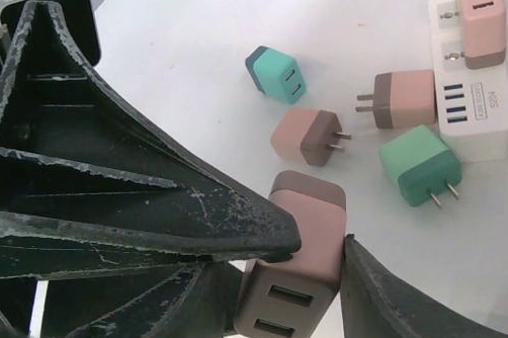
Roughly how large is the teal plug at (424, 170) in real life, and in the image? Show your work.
Physical span ≈ 4.8 cm
Edge pixels: (404, 134), (438, 194)
Span in pixels = √((438 − 404)² + (194 − 134)²) = 69 px
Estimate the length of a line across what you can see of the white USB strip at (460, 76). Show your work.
Physical span ≈ 4.8 cm
Edge pixels: (435, 79), (506, 73)
Span in pixels = √((506 − 435)² + (79 − 73)²) = 71 px
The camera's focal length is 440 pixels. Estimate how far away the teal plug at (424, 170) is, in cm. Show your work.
Depth = focal length × physical span ÷ span in pixels = 440 × 4.8 ÷ 69 = 30.6 cm
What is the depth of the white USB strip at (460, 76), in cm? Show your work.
Depth = focal length × physical span ÷ span in pixels = 440 × 4.8 ÷ 71 = 29.7 cm
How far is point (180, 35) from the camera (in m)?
0.540
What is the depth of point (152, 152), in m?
0.130
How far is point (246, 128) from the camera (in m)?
0.408
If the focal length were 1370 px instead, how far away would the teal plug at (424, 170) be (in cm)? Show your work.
Depth = focal length × physical span ÷ span in pixels = 1370 × 4.8 ÷ 69 = 95.3 cm
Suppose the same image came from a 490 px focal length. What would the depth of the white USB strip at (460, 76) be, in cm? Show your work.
Depth = focal length × physical span ÷ span in pixels = 490 × 4.8 ÷ 71 = 33.1 cm
